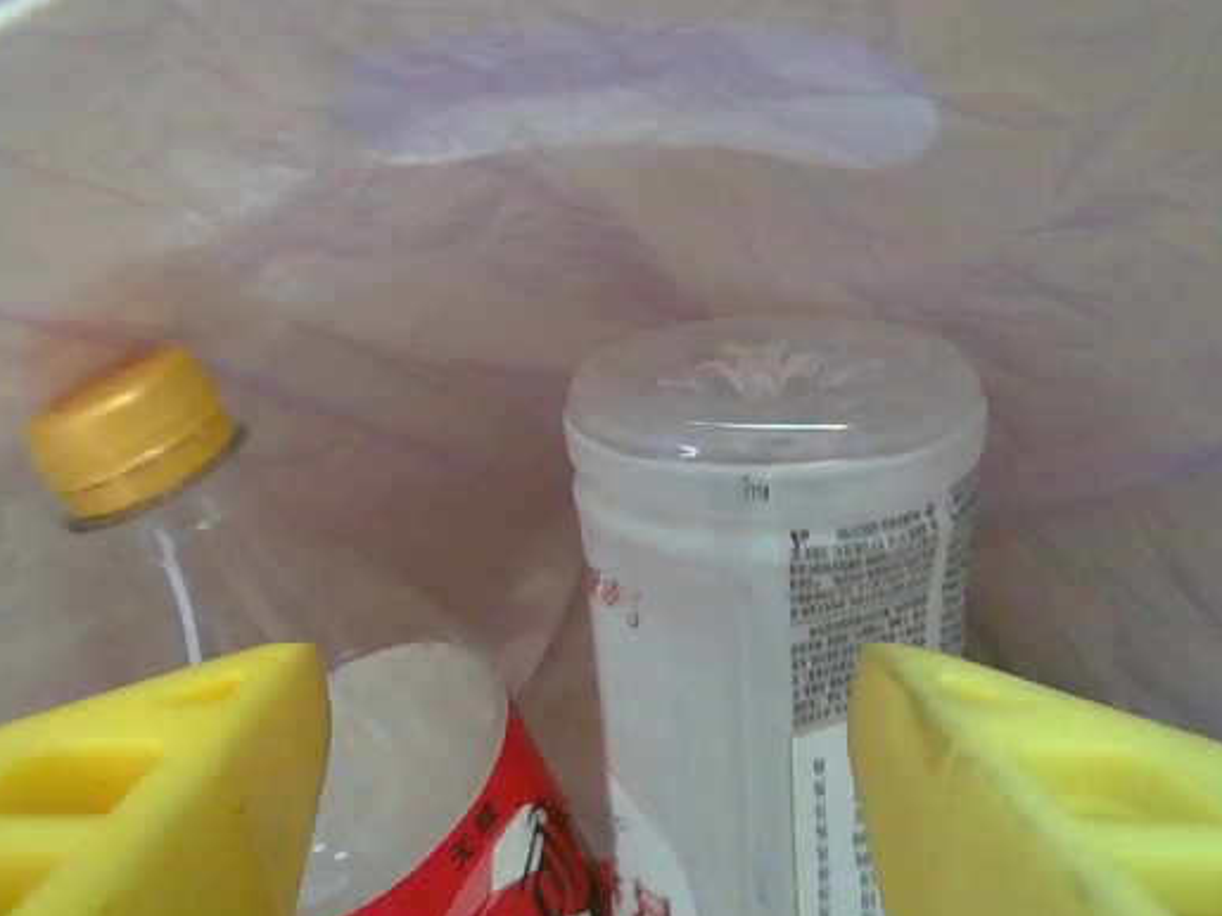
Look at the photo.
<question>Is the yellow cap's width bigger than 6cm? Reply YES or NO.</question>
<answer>NO</answer>
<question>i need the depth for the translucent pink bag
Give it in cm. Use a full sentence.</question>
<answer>Looking through the camera, the translucent pink bag is about 14.8cm away.</answer>
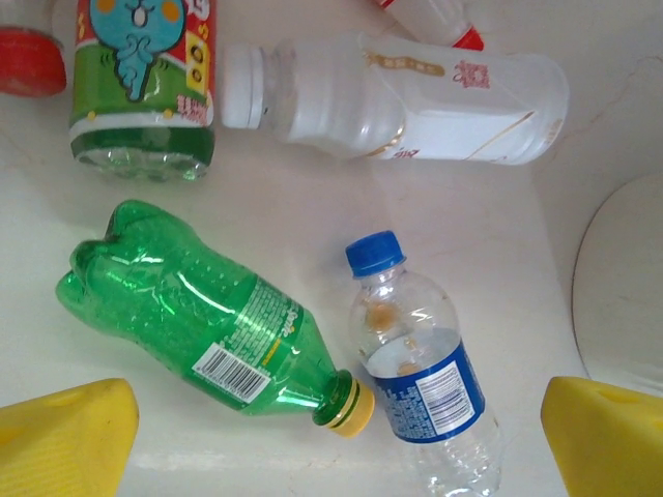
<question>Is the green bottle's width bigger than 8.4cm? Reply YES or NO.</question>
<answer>NO</answer>
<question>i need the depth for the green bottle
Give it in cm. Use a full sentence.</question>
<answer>Looking through the camera, the green bottle is about 17.3cm away.</answer>
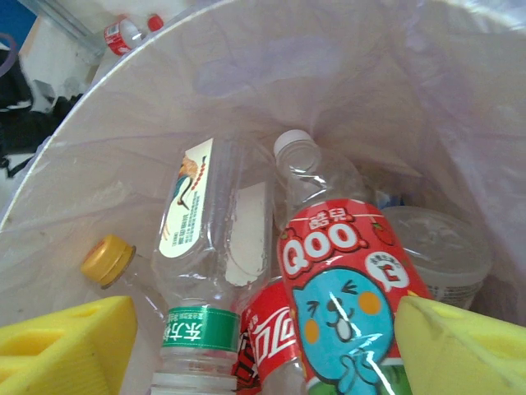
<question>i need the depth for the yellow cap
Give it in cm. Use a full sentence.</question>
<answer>Looking through the camera, the yellow cap is about 19.4cm away.</answer>
